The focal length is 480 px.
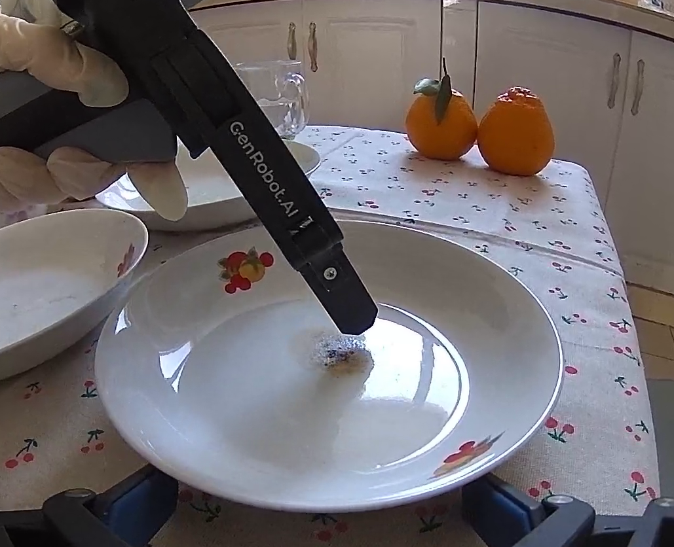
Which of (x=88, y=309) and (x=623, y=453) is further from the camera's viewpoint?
(x=88, y=309)

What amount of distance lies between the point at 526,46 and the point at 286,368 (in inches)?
45.23

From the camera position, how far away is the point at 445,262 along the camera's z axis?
0.241 meters

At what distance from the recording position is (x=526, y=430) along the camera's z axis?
12.3cm

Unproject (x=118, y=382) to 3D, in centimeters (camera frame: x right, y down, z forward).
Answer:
(-7.1, 3.3, 14.4)

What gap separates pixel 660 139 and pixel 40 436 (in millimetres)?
1322

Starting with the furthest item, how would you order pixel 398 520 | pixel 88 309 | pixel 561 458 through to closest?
pixel 88 309 → pixel 561 458 → pixel 398 520

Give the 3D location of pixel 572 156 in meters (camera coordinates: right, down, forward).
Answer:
(0.597, -0.319, 1.127)

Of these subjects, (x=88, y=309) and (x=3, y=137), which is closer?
(x=3, y=137)

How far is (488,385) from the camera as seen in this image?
0.591 ft

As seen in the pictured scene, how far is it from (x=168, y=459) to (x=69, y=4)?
15.5cm

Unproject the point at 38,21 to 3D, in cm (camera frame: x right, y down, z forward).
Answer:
(-115.5, -107.2, 149.7)

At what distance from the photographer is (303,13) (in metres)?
1.205

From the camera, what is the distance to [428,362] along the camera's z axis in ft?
0.673

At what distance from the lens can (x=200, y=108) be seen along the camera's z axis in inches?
5.56

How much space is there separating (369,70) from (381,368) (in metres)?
1.185

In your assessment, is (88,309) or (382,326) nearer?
(88,309)

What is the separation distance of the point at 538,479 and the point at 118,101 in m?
0.207

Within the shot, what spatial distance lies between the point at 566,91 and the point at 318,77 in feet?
2.150

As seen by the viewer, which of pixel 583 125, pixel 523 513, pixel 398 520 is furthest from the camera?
pixel 583 125

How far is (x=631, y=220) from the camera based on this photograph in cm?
113.0

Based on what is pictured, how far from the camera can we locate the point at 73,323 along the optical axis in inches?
7.61

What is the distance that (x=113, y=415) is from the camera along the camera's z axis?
0.122 m
